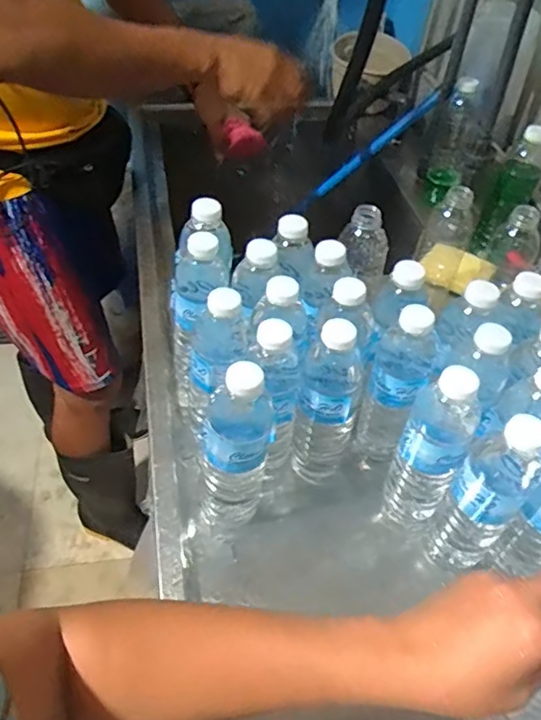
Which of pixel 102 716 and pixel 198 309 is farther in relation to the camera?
pixel 198 309

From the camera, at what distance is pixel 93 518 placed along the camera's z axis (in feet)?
4.475

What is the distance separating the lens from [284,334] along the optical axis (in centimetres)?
50.8

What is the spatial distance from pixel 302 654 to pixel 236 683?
44 millimetres

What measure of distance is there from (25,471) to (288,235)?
1230 mm

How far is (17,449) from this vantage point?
64.35 inches

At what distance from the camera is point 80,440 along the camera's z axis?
3.835ft

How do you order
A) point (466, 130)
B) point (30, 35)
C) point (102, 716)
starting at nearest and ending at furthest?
1. point (102, 716)
2. point (30, 35)
3. point (466, 130)

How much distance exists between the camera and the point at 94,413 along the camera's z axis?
1.131 metres

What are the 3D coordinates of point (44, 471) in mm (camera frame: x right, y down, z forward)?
(-600, 298, 1528)

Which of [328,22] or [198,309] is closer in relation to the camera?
[198,309]

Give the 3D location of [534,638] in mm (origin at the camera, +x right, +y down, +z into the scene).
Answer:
(143, 151, 312)

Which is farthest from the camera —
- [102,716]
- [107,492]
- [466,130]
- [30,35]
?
[107,492]

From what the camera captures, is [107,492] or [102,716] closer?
[102,716]

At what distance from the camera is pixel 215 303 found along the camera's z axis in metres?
0.522

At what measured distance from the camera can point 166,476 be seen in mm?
625

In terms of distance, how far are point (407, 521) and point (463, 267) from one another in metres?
0.344

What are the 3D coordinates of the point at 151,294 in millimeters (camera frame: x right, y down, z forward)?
(-169, -93, 817)

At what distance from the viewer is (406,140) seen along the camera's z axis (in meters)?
1.161

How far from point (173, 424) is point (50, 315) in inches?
16.17

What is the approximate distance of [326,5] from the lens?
0.808m

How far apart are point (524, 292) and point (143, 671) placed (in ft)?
1.586

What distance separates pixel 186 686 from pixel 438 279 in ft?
1.969
